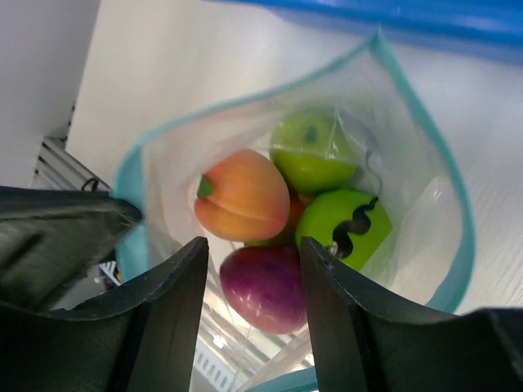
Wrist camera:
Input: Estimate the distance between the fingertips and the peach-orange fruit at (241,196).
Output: The peach-orange fruit at (241,196) is 8.6 centimeters away.
